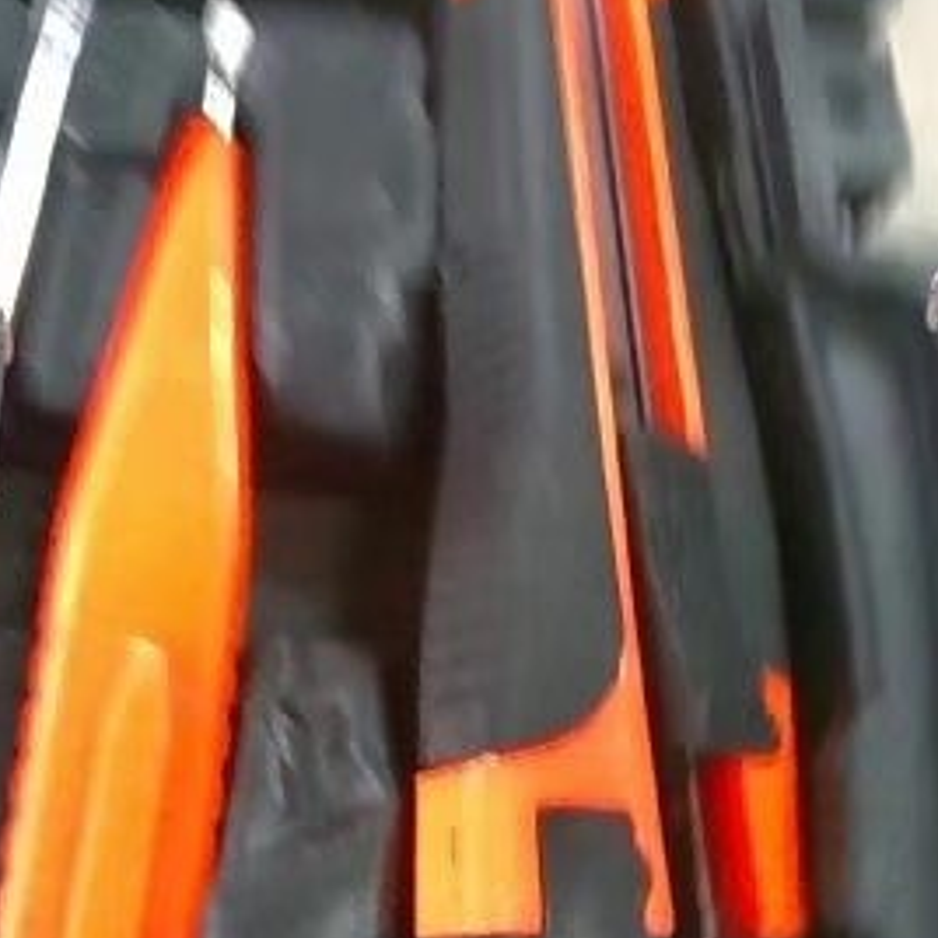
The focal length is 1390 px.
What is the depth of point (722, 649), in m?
0.13
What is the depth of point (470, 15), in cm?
16.0
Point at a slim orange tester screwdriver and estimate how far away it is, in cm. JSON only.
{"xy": [120, 614], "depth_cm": 12.5}
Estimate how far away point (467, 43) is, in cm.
15.8
